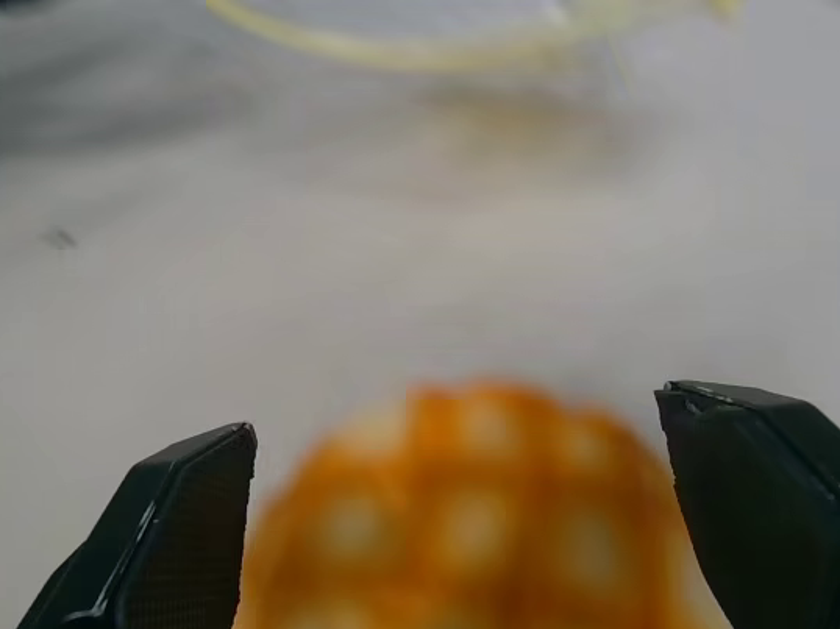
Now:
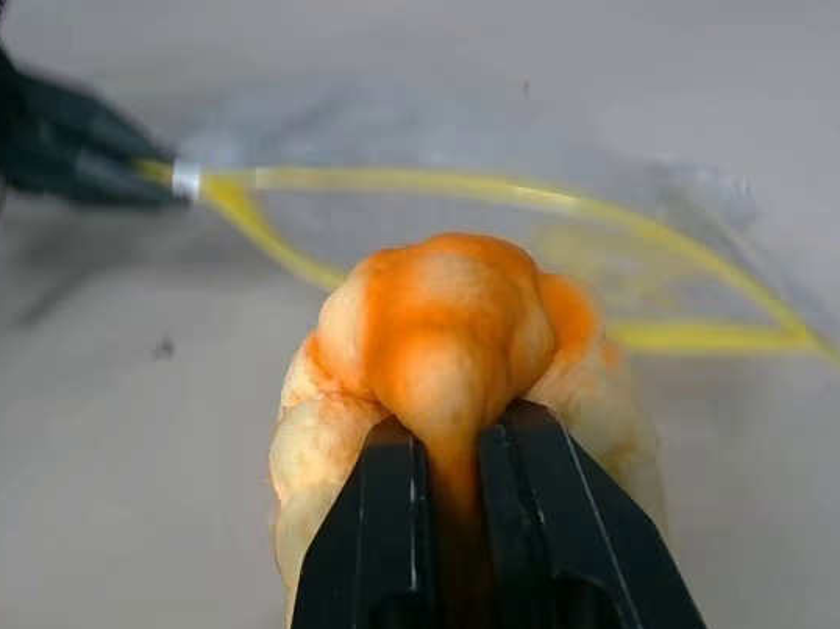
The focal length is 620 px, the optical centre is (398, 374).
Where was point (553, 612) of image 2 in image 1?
on the gripper
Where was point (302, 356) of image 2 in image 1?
moved
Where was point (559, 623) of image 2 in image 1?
on the gripper
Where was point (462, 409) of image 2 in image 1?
out of view
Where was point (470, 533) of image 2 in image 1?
on the gripper
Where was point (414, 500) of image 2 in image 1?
on the gripper
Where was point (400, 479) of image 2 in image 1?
on the gripper
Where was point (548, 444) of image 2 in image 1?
on the gripper
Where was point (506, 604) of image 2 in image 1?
on the gripper
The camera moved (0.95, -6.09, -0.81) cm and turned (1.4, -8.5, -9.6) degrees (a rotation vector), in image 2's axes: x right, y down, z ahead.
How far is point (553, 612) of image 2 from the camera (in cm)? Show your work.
Match in image 1: it moves with the camera, so can't triangulate
Estimated depth ~ 6.1 cm
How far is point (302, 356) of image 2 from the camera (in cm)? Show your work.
Match in image 1: it moved, so can't triangulate
Estimated depth ~ 10.5 cm
